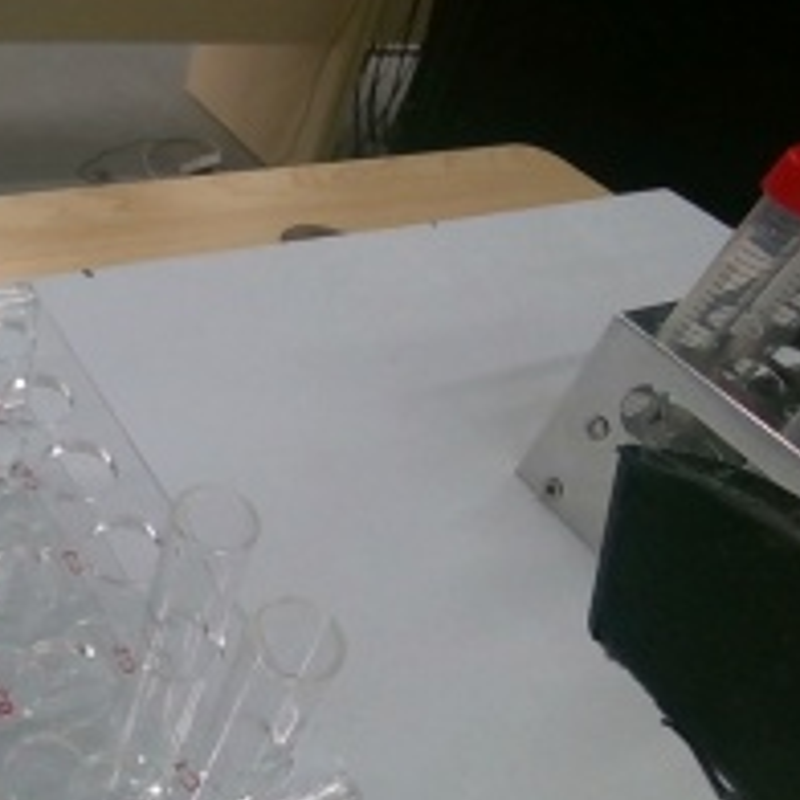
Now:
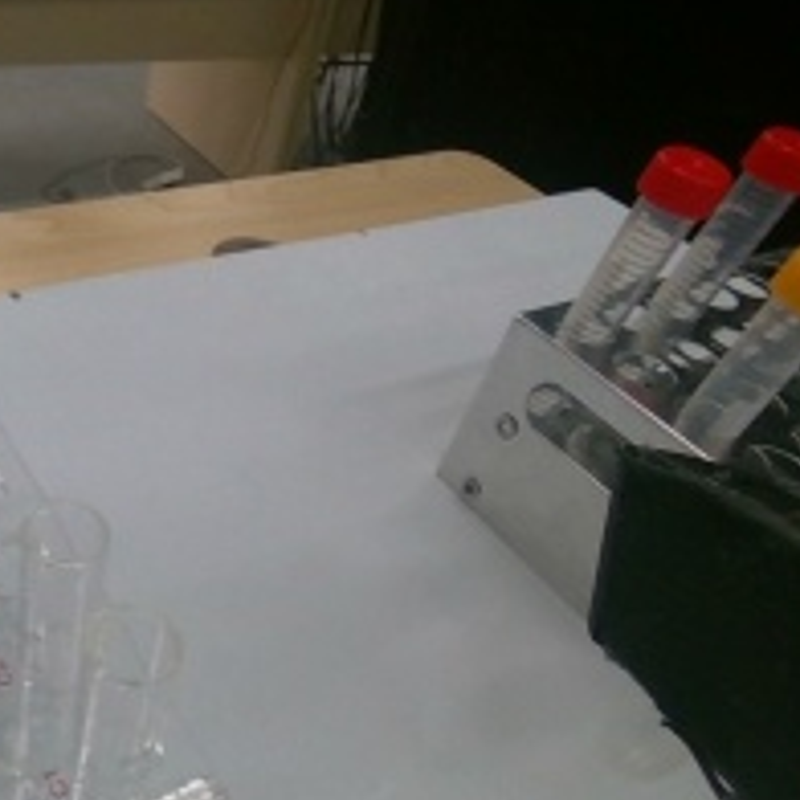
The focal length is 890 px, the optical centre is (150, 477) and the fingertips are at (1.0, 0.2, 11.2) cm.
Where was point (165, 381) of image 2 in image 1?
[241, 367]
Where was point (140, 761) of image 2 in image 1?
[281, 756]
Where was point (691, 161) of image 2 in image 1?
out of view
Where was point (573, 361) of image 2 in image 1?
[677, 364]
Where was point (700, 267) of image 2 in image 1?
out of view
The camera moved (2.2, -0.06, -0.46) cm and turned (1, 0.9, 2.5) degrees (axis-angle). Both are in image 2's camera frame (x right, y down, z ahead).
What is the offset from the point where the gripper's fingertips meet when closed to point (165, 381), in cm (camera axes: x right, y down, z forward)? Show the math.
Match in image 1: (241, 367)
Lens distortion: small
With the camera's turn undone = (241, 367) rotated by (-1, -0.9, -2.5) degrees = (222, 379)
Shift in x = 222 - 165 = 57 px
Pixels from centre = 222 - 150 = 72 px
Depth = (focal length × move right - pixels from centre × move ahead) / shift = (890 × 2.2 - 72 × (-0.46)) / 57 = (1958 - (-33.12)) / 57 = 1991.12 / 57 = 34.9 cm
Right of the camera = (x - centre x) × depth / focal length = (165 - 150) × 34.9 / 890 = 0.6 cm
Down from the camera = (y - centre y) × depth / focal length = (381 - 477) × 34.9 / 890 = -3.8 cm
Offset = (right, down, depth) - fingertips = (0.6, -3.8, 34.9) - (1.0, 0.2, 11.2) = (-0.4, -4.0, 23.7) cm
Between the fingers? no
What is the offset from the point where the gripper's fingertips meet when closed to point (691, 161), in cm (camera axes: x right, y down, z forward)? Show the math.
Match in image 1: out of view, so can't triangulate
Depth ≈ 24.2 cm
Right of the camera ≈ 14.9 cm
Down from the camera ≈ -8.7 cm
Offset = (right, down, depth) - fingertips = (14.9, -8.7, 24.2) - (1.0, 0.2, 11.2) = (13.9, -8.9, 13.0) cm
Between the fingers? no
